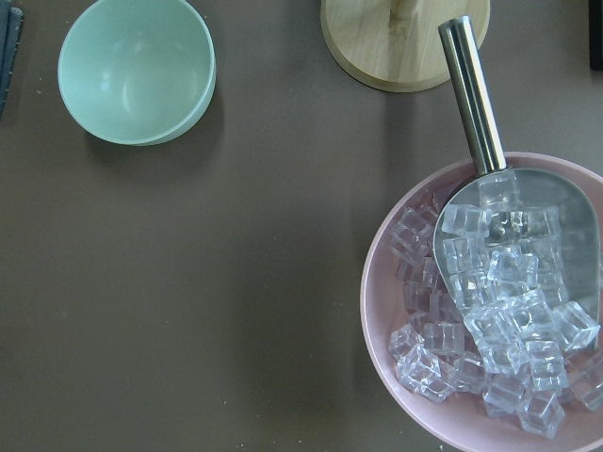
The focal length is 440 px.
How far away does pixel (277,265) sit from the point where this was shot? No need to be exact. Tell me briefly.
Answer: Pixel (277,265) sits about 395 millimetres away.
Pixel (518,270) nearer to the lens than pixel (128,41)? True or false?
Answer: true
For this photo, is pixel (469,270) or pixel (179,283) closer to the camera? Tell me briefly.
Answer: The nearer one is pixel (469,270).
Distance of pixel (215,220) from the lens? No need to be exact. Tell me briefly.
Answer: Approximately 403 millimetres.
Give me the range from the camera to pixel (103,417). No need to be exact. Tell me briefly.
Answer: Estimated at 397 millimetres.
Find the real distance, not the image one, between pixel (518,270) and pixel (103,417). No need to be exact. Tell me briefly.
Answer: I get 373 millimetres.
